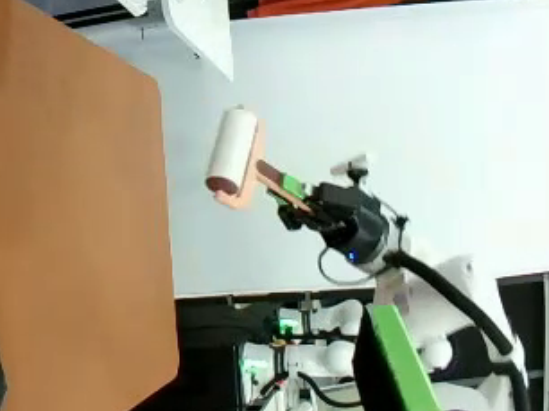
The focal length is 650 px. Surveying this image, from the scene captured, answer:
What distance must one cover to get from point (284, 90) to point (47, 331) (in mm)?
1052

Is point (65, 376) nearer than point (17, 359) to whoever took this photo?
No

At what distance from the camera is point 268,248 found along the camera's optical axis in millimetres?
1624

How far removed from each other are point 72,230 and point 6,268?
0.169 metres

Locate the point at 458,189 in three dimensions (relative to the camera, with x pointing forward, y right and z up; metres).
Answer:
(1.605, 0.466, 0.034)

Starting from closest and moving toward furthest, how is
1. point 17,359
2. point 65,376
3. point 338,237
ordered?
point 17,359, point 65,376, point 338,237

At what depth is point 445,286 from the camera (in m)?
0.813

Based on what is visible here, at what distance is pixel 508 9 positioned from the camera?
5.064 ft

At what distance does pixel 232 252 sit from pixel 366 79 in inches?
21.59

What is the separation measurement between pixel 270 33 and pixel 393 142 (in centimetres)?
42.5

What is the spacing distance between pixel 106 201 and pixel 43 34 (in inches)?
10.99

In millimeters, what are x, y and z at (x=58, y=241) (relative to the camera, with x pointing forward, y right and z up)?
(796, -273, -49)

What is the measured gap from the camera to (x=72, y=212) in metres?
0.838

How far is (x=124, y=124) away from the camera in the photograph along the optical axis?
1043 mm

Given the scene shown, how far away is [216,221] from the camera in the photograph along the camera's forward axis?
1.631 metres

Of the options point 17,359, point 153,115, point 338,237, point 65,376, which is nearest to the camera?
point 17,359

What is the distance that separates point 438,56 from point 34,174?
1.146 m

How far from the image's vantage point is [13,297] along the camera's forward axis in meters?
0.681

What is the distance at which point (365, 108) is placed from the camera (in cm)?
162.6

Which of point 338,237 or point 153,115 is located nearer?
point 338,237

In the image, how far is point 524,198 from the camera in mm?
1579

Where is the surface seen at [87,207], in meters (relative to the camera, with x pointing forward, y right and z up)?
(0.888, -0.262, -0.005)
